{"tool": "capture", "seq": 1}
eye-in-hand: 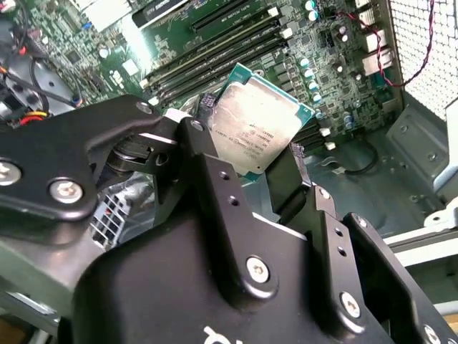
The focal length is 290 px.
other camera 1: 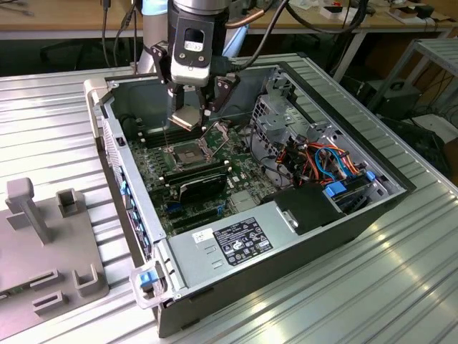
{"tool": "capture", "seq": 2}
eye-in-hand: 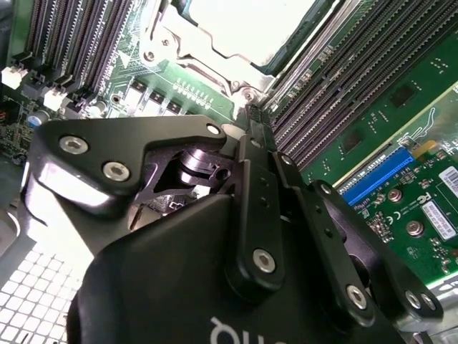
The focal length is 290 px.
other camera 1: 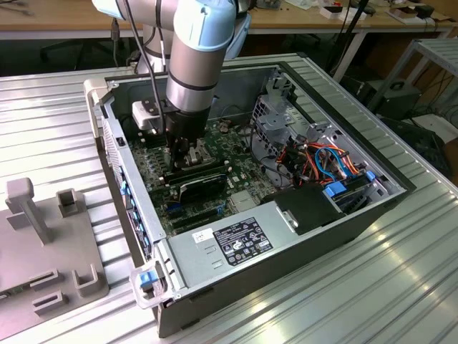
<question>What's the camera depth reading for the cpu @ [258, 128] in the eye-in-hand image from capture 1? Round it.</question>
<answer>Around 14 cm.</answer>
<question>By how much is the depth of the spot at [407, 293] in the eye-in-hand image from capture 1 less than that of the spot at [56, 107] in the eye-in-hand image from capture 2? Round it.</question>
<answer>5 cm.</answer>
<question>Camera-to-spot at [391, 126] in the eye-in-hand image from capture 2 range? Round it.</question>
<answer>Around 12 cm.</answer>
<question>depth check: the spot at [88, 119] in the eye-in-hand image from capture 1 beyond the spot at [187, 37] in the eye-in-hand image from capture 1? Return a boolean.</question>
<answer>False</answer>
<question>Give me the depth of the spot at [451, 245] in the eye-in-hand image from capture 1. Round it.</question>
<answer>Around 21 cm.</answer>
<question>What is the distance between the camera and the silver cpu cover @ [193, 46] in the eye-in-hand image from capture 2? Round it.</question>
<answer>Around 13 cm.</answer>
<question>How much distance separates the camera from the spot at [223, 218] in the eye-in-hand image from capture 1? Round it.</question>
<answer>Around 7 cm.</answer>
